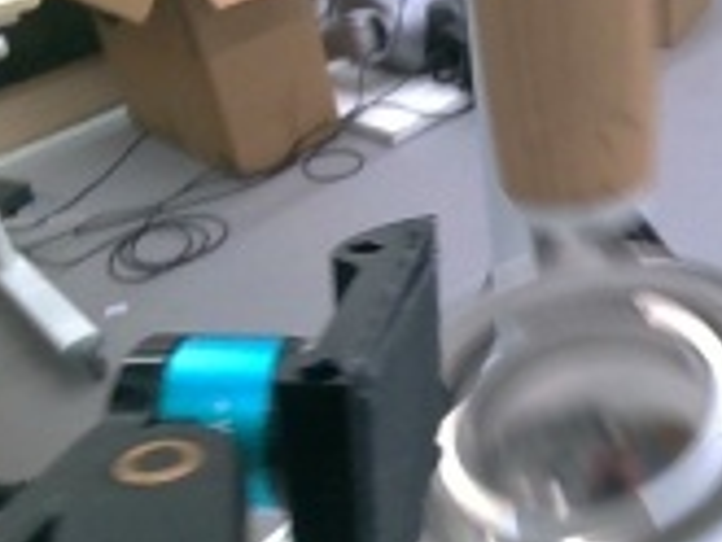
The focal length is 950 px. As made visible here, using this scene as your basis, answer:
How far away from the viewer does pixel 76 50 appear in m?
2.616

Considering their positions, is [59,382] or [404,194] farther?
[404,194]

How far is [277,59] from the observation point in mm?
2185

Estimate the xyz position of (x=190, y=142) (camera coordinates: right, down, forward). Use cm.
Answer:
(-39.1, -31.0, 237.4)

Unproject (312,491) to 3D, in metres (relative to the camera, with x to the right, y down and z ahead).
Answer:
(-0.004, 0.019, 0.083)

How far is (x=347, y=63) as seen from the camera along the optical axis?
8.522 feet

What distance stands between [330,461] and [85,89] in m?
2.719

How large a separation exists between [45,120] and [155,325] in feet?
3.385

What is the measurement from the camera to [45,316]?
1776 millimetres

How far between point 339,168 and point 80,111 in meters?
0.835

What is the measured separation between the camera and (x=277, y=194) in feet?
7.117

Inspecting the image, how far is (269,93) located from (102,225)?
1.500 feet

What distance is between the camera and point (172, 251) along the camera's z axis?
2036 mm

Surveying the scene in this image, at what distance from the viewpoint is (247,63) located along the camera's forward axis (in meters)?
2.141

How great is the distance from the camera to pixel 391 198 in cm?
207.1

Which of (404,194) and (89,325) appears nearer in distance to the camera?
(89,325)

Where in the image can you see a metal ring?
(614, 413)

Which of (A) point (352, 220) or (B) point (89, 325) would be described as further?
(A) point (352, 220)
